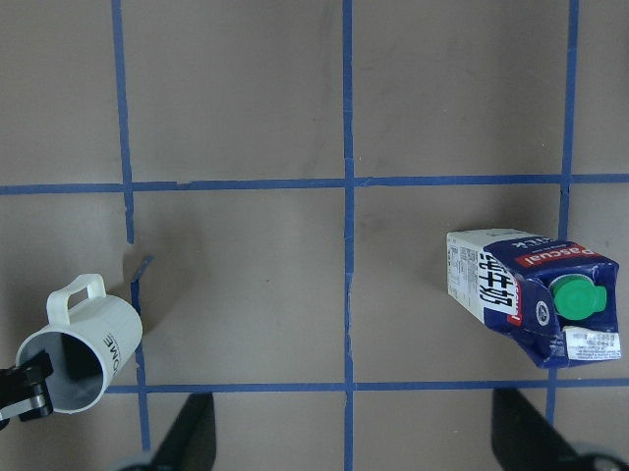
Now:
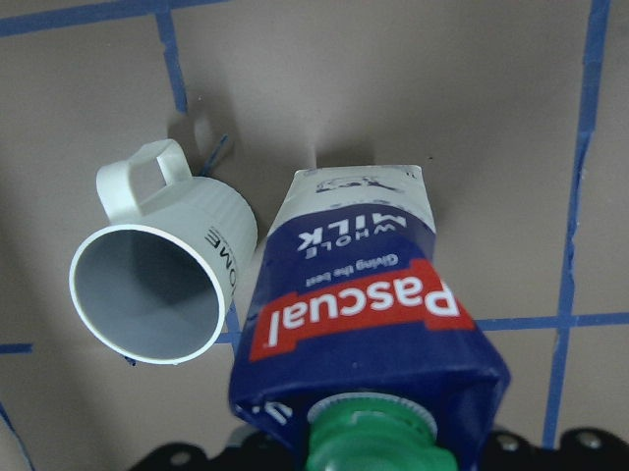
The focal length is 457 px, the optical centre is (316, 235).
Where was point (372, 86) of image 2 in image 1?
[237, 239]
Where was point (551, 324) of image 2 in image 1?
[341, 388]
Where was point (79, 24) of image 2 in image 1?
[80, 192]
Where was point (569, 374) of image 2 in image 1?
[356, 425]
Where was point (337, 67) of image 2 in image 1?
[219, 228]
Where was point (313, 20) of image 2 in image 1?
[207, 204]
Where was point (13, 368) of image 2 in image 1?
out of view
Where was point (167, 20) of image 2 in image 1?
[130, 196]
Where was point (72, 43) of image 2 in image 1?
[74, 201]
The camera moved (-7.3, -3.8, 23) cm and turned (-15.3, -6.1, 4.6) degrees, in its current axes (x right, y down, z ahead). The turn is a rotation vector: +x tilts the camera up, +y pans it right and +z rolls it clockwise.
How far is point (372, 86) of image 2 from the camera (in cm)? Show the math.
Same point in image 1: (237, 239)
Lens distortion: small
With the camera's turn undone = (237, 239) rotated by (15.3, 6.1, -4.6) degrees = (280, 120)
Disparity in x = 280 − 372 = -92 px
Pixels from centre = 280 − 316 = -36 px
Depth = (focal length × move right − pixels from centre × move ahead) ÷ disparity = (457 × (-7.3) − (-36) × 23) ÷ (-92) = (-3336.1 − (-828)) ÷ (-92) = -2508.1 ÷ (-92) = 27.3 cm
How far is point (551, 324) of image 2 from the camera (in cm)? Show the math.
Same point in image 1: (341, 388)
Lens distortion: small
With the camera's turn undone = (341, 388) rotated by (15.3, 6.1, -4.6) degrees = (395, 257)
Disparity in x = 395 − 551 = -156 px
Pixels from centre = 395 − 316 = 79 px
Depth = (focal length × move right − pixels from centre × move ahead) ÷ disparity = (457 × (-7.3) − 79 × 23) ÷ (-156) = (-3336.1 − 1817) ÷ (-156) = -5153.1 ÷ (-156) = 33.0 cm
